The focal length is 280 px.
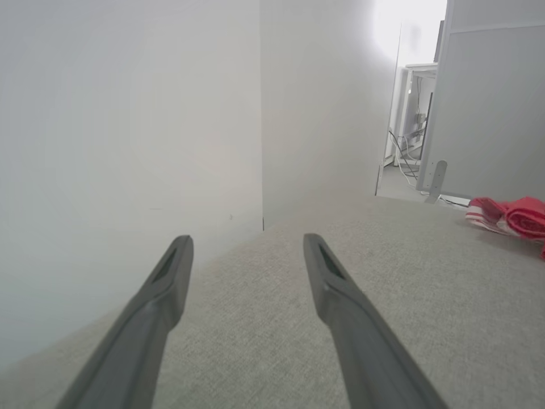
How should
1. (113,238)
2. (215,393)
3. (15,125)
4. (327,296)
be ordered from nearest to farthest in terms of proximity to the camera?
(327,296) → (215,393) → (15,125) → (113,238)

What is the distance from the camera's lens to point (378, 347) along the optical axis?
2.53 inches

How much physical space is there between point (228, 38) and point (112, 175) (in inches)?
11.59

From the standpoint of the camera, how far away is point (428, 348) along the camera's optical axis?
177 mm

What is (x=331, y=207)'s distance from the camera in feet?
1.518

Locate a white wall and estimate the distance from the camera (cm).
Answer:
[60,142], 30.3 cm

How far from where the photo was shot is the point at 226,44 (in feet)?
1.518

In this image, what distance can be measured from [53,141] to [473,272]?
18.24 inches

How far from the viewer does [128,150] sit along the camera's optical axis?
0.369m

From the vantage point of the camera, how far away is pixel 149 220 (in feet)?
1.370

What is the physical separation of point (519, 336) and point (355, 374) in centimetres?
20.5

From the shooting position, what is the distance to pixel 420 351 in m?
0.175

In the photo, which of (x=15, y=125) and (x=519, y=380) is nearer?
(x=519, y=380)

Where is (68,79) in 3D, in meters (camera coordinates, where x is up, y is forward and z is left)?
(0.141, 0.296, 0.229)

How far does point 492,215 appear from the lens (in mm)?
360

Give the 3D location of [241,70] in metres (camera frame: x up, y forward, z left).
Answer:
(0.241, 0.506, 0.056)

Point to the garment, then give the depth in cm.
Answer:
(542,230), 30.1 cm

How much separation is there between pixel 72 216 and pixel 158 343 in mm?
344
